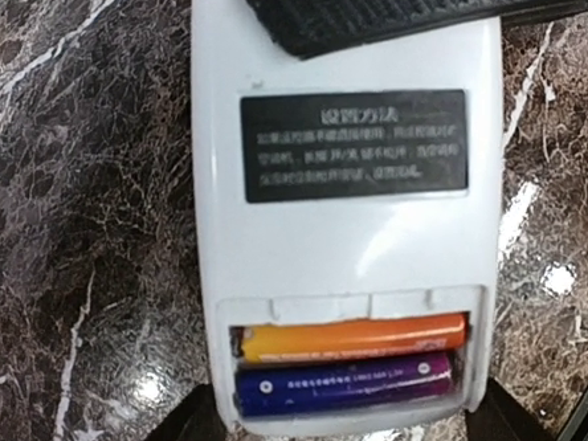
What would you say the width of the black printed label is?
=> Around 0.6 in
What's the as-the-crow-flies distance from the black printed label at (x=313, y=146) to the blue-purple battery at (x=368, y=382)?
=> Around 1.8 in
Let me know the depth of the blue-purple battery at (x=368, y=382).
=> Around 3.1 in
